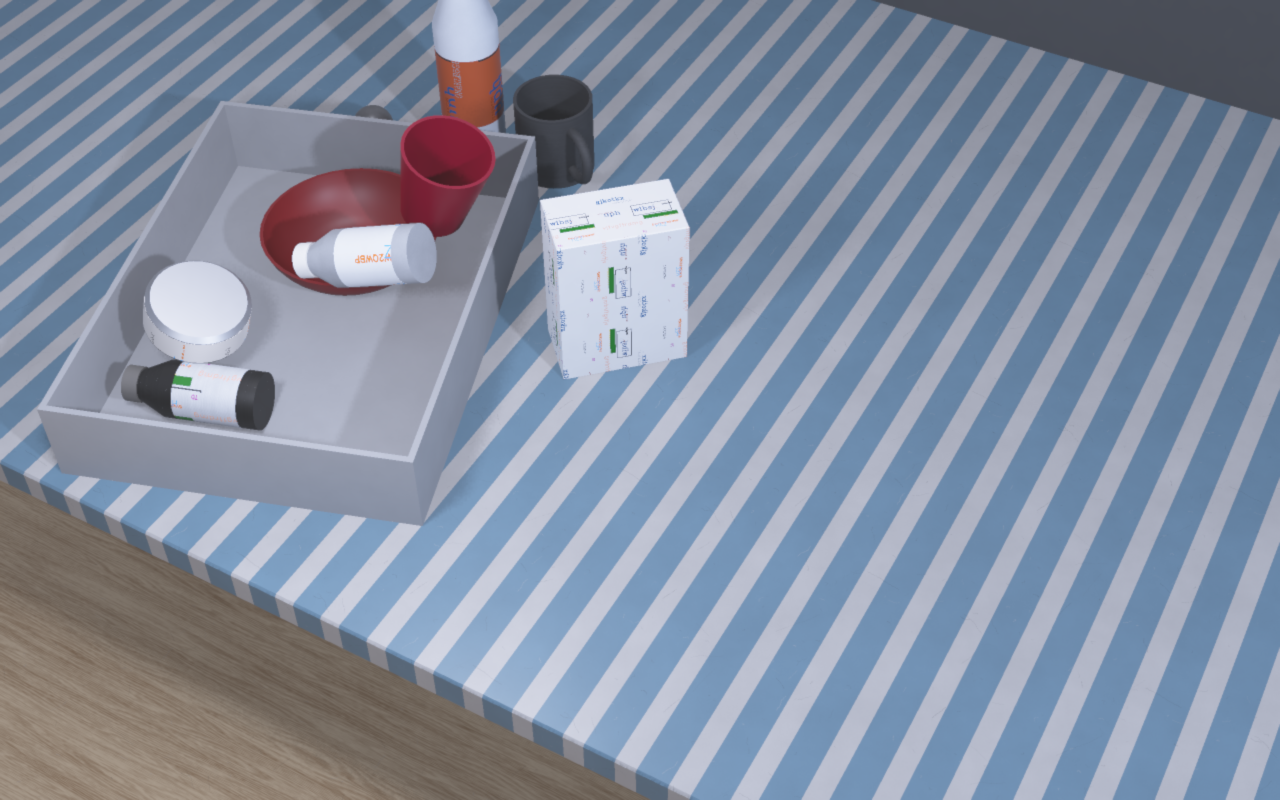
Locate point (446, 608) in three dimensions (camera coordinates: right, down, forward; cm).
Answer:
(-14.4, 15.6, 125.4)

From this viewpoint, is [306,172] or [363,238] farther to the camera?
[306,172]

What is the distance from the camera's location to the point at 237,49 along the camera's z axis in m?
1.748

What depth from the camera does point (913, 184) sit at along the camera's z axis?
1.592 meters

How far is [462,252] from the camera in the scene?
4.999ft

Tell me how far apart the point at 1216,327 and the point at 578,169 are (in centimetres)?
59.0

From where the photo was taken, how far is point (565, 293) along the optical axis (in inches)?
52.98

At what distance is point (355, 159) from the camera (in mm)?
1577

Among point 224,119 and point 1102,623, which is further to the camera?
point 224,119

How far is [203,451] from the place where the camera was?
129.2cm

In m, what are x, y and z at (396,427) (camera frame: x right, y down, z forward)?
(-0.200, 0.023, 1.376)

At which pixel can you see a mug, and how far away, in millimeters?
(557, 138), 1547 millimeters

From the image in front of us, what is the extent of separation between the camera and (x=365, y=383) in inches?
55.54

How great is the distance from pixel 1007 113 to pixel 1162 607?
0.605 meters

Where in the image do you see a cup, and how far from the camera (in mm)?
(443, 163), 1479 mm

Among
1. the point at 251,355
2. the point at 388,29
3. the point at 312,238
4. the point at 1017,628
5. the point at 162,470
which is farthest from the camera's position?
the point at 388,29

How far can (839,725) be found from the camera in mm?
1182

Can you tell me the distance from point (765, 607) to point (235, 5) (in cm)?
95.8

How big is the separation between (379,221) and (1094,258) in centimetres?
65.2
